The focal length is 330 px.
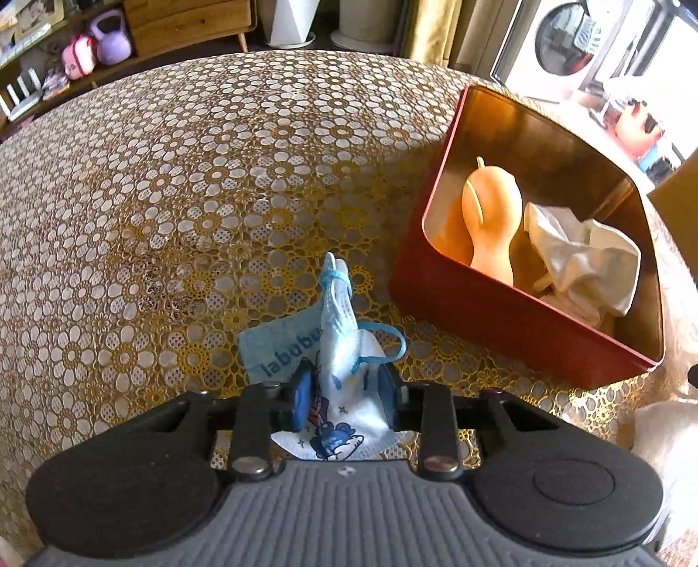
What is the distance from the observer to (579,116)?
135.9cm

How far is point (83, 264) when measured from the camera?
18.5cm

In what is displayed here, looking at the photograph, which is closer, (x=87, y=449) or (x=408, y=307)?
(x=87, y=449)

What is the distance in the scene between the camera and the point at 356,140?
0.250 metres

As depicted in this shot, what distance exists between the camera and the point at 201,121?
25.0 centimetres

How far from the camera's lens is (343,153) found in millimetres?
242

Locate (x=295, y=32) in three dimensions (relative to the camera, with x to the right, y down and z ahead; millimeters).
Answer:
(-219, -1131, 1096)

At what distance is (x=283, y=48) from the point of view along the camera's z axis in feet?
3.788

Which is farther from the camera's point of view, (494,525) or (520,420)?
(520,420)

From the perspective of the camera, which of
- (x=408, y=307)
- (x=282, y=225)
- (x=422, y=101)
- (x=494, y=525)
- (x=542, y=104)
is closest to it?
(x=494, y=525)

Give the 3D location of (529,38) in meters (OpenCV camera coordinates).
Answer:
(0.803, -1.097, 0.928)

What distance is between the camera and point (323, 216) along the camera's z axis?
215mm

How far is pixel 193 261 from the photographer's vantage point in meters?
0.193

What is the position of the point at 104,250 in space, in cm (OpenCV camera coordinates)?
(-17.6, -3.0, 19.1)

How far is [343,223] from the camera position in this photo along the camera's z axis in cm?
21.4

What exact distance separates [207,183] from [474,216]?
188 millimetres

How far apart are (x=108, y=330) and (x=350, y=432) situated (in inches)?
6.43

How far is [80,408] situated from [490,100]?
368 mm

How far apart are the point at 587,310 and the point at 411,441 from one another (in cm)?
12.6

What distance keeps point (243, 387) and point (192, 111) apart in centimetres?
25.8

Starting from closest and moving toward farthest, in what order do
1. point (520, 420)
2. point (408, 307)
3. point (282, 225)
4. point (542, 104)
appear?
point (520, 420) → point (408, 307) → point (282, 225) → point (542, 104)

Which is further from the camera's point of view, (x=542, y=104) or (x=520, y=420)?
(x=542, y=104)

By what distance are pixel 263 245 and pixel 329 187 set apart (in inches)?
2.56
